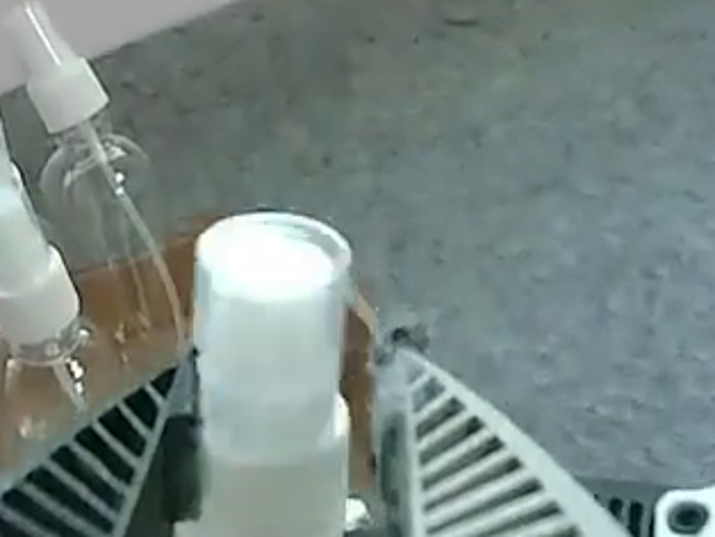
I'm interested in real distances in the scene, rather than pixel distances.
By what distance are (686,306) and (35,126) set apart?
12.14 inches

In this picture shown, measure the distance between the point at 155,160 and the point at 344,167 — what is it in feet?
0.296

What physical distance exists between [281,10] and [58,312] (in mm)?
366

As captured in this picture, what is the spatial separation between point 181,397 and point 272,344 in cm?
1.4

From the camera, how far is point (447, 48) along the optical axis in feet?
1.849

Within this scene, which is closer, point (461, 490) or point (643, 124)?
point (461, 490)

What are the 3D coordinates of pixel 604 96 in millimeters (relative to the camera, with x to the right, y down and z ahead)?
(124, -88, 540)

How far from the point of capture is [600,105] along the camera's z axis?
533mm

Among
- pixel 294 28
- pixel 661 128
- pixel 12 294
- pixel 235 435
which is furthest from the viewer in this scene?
pixel 294 28

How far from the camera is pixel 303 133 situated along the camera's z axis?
0.504 m

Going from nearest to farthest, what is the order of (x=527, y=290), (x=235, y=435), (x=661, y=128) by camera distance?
(x=235, y=435) → (x=527, y=290) → (x=661, y=128)

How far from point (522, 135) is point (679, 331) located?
132 mm

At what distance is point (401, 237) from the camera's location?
1.493ft

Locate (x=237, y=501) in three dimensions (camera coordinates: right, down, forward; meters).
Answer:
(-0.015, 0.030, 0.130)

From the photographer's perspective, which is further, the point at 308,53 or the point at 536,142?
the point at 308,53

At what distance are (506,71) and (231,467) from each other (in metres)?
0.453

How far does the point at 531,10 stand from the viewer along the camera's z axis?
597mm

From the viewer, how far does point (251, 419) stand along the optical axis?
12.6cm

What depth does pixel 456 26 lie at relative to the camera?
0.581 meters

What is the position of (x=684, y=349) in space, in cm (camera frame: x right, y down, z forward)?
(12.5, 3.1, 42.0)

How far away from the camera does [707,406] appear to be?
0.401m

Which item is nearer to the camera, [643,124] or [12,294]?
[12,294]

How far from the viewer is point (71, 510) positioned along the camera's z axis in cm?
10.3
